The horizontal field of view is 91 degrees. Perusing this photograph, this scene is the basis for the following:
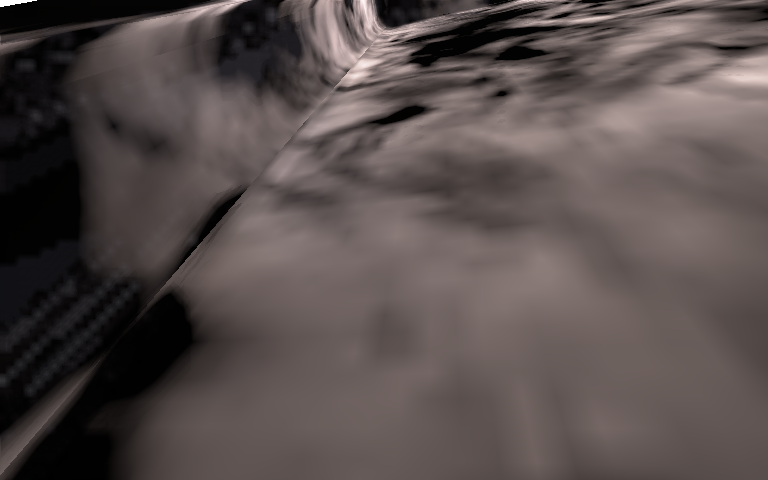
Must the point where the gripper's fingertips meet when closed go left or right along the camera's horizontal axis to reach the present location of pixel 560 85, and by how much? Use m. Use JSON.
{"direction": "right", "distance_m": 0.043}

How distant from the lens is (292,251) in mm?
49

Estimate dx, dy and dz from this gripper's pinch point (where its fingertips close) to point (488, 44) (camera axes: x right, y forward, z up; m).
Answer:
(0.042, 0.008, 0.066)

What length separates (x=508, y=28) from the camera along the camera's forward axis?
6.29 inches

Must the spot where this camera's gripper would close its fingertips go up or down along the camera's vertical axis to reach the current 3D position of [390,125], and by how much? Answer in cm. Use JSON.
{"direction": "up", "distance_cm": 1.9}

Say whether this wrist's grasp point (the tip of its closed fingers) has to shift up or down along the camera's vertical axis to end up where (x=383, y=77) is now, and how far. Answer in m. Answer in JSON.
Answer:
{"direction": "up", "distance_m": 0.049}

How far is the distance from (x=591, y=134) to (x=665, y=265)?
33 mm

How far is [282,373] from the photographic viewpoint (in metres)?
0.033

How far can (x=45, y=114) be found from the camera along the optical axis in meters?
0.038

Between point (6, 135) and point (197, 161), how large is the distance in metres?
0.027

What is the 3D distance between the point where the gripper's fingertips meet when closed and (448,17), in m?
0.179

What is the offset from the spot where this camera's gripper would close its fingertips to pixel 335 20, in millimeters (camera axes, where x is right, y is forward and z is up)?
(-15, 18, 80)

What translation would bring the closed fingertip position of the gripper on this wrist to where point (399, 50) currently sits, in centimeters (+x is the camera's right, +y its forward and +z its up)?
(1.1, 3.8, 7.9)

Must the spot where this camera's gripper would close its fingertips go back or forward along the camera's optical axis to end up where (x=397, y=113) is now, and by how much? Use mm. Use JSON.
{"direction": "back", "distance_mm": 41}

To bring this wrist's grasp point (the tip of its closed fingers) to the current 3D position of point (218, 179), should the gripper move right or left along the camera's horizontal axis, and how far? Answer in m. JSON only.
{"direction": "left", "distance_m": 0.024}

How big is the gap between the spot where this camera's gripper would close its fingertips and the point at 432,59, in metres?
0.063

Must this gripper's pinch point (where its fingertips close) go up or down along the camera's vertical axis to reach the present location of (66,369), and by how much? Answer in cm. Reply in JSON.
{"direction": "down", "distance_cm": 1.8}

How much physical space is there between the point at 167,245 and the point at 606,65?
0.099 m

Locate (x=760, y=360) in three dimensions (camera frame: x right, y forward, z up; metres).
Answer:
(0.026, 0.026, -0.008)

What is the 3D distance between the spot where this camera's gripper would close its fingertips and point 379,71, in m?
0.056
